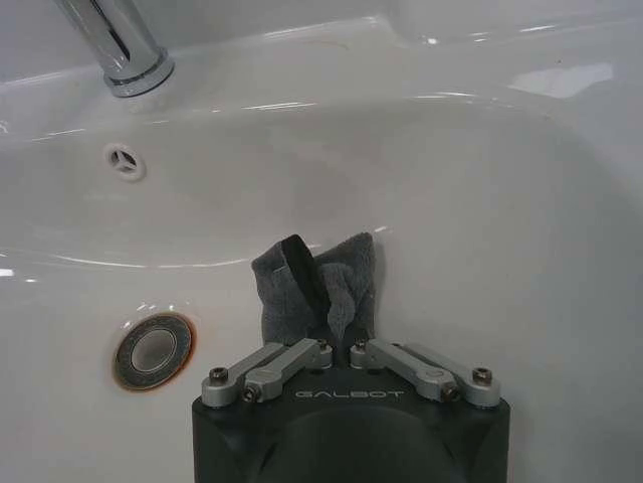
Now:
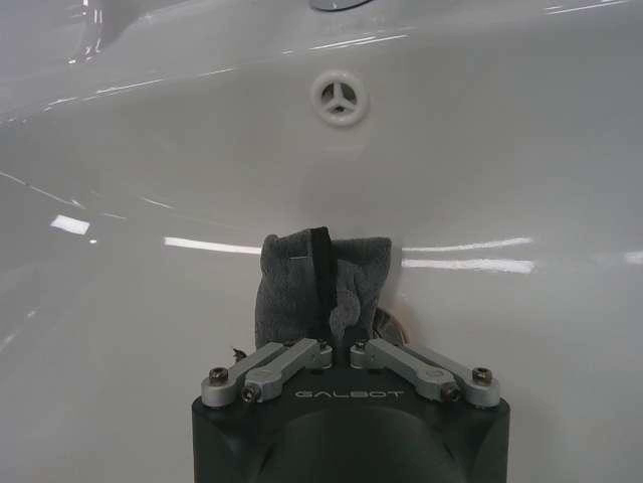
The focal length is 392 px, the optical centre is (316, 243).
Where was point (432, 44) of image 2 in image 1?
[171, 128]
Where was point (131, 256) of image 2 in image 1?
out of view
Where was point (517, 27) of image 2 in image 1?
[217, 119]
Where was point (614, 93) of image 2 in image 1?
[282, 161]
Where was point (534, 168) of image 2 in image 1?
[256, 209]
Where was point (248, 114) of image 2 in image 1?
[64, 171]
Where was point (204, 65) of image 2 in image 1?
[24, 136]
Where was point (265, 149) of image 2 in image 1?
[82, 197]
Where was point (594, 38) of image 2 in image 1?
[259, 128]
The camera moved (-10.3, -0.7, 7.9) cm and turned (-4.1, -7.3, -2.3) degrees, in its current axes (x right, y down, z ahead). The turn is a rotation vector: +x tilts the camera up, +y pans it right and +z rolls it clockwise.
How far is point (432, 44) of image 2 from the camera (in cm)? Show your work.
Same point in image 1: (171, 128)
Lens distortion: small
With the camera's turn undone = (171, 128) rotated by (4.1, 7.3, 2.3) degrees = (228, 97)
Parallax in x = 228 - 432 = -204 px
Pixels from centre = 228 - 316 = -88 px
Depth = (focal length × move right - pixels from centre × move ahead) / parallax = (392 × (-10.3) - (-88) × 7.9) / (-204) = (-4037.6 - (-695.2)) / (-204) = -3342.4 / (-204) = 16.4 cm
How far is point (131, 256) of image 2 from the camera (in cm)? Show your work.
Same point in image 1: out of view, so can't triangulate
Estimated depth ≈ 26.5 cm
